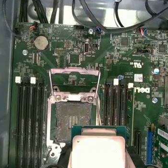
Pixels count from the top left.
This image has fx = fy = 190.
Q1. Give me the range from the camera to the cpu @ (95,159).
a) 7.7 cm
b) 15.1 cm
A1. b

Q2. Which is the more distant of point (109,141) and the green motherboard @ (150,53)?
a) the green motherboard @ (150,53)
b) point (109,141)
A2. a

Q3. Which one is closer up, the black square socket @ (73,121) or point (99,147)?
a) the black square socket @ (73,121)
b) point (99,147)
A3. b

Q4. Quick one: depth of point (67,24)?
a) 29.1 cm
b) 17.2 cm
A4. a

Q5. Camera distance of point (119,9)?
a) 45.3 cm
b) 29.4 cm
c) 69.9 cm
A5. b

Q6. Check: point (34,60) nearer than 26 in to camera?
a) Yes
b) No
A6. a

